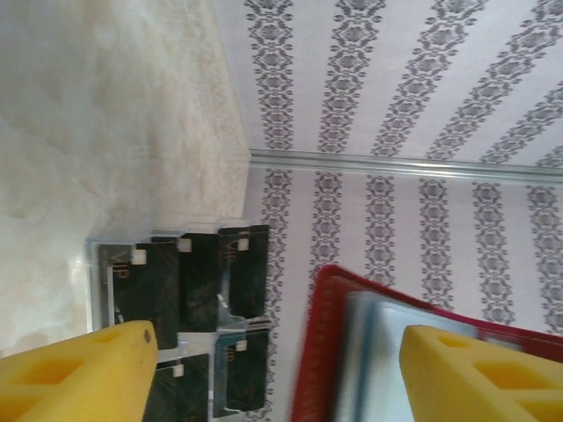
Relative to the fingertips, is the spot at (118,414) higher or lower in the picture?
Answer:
lower
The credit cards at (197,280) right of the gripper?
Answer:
no
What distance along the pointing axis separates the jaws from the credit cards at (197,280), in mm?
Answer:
156 millimeters
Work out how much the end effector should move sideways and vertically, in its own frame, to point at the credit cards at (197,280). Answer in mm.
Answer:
left by 65 millimeters, down by 98 millimeters
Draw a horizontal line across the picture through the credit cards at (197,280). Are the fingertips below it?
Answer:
yes
